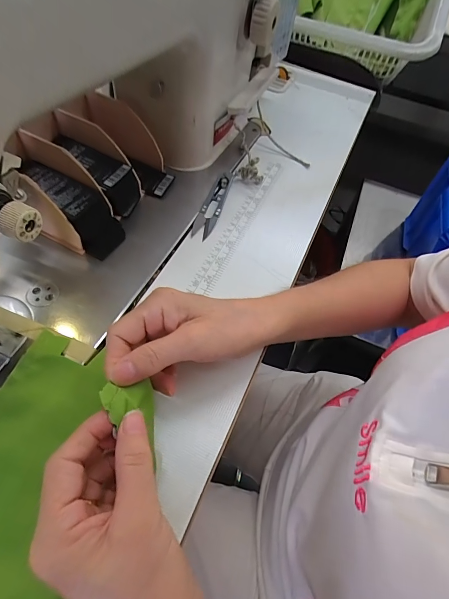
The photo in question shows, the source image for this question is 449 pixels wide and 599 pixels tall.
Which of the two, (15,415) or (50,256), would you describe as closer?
(15,415)

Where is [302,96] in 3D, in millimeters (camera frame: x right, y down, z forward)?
(123, -320, 547)

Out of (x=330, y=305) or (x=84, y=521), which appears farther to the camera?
(x=330, y=305)

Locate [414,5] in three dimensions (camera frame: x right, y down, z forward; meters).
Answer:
(0.345, -0.533, 0.629)

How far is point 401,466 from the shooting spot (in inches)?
7.98

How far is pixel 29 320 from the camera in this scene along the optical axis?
11.37 inches

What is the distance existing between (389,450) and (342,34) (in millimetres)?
622

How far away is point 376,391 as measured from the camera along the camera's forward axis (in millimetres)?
245

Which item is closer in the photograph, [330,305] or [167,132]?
[330,305]

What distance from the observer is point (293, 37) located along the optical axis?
0.58 meters

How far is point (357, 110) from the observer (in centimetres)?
54.3

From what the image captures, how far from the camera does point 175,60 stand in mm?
315

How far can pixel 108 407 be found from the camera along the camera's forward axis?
19.6 centimetres

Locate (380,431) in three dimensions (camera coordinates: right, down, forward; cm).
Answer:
(9.5, 8.0, 21.1)

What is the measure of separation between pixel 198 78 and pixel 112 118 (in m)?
0.10

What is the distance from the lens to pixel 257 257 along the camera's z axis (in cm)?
35.8

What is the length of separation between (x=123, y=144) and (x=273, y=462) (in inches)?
15.73

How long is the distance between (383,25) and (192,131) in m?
0.59

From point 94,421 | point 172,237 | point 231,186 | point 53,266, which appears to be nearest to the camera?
point 94,421

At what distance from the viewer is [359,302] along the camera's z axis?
1.005 feet

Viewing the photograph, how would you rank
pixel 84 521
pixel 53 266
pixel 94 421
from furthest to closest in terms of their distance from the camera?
pixel 53 266, pixel 94 421, pixel 84 521

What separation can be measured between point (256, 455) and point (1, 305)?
0.34 m

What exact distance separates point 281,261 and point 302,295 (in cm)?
8.5
